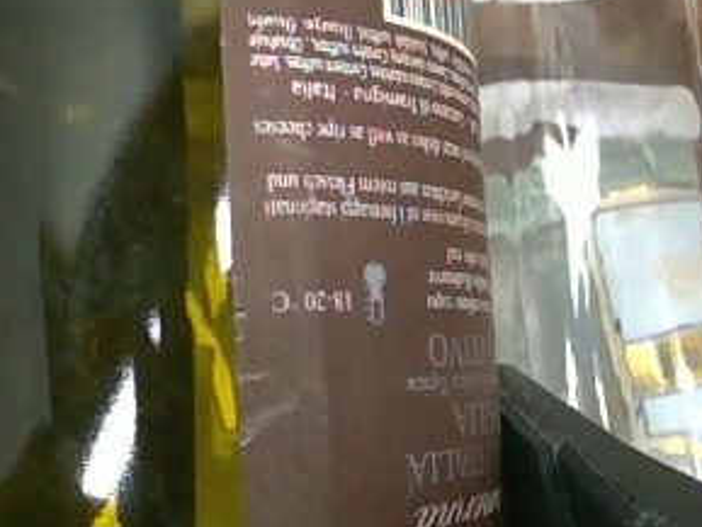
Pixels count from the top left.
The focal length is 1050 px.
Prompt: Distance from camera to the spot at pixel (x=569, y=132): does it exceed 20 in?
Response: nope

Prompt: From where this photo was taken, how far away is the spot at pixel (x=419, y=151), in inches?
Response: roughly 4 in

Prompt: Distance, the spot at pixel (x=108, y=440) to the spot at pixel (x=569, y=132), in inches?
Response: roughly 7 in

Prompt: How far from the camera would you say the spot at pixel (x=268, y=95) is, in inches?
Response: roughly 4 in

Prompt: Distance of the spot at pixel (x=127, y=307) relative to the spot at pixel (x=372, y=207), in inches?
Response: roughly 1 in

